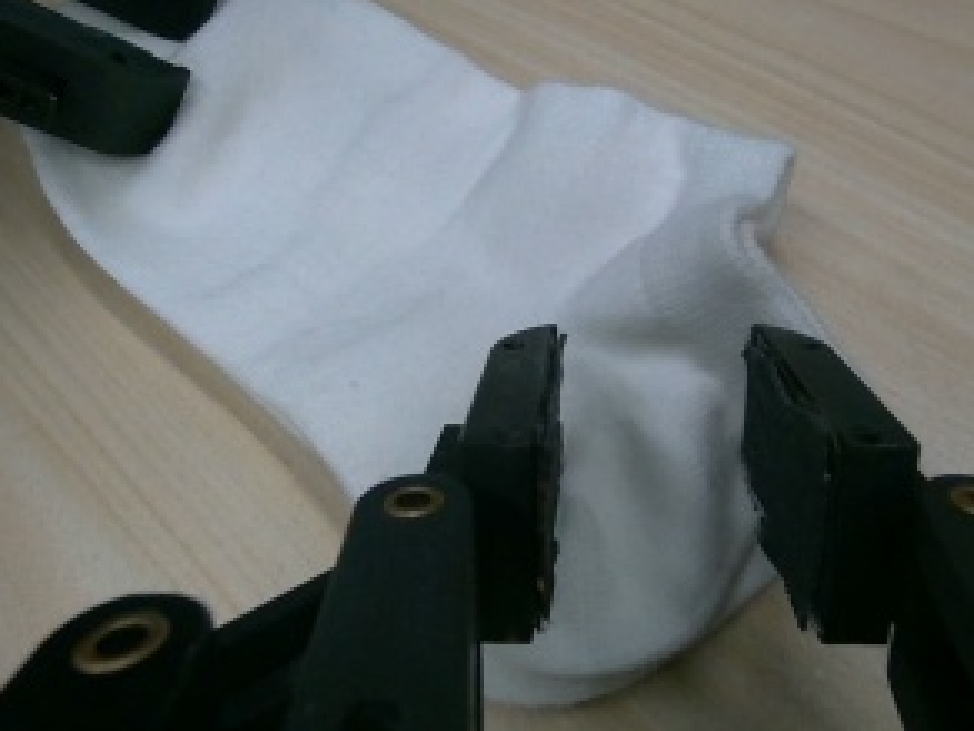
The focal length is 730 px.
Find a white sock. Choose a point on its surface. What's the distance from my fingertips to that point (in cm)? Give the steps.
Where the fingertips would meet: pixel (649, 382), depth ≈ 11.2 cm
White sock: pixel (378, 211), depth ≈ 13.4 cm
Forward = object depth − fingertip depth = 13.4 − 11.2 = 2.2 cm
Right of the fingertips ≈ -4.8 cm
Down from the fingertips ≈ -3.0 cm
Distance = √(forward² + right² + down²) = √(2.2² + (-4.8)² + (-3.0)²) = 6.1 cm
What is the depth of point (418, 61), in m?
0.156
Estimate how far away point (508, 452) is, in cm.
6.8
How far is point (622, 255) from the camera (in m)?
0.110
